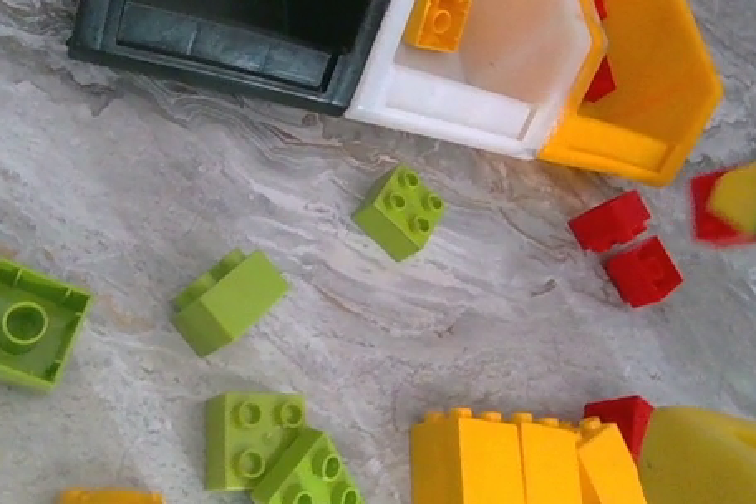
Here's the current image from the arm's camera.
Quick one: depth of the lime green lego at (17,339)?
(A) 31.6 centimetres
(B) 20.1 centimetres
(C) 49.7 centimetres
B
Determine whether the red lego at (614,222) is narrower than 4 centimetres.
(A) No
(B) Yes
B
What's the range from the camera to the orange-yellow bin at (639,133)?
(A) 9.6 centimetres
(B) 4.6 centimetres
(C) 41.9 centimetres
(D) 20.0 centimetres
C
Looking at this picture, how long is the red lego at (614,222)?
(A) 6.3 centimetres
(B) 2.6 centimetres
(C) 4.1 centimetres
C
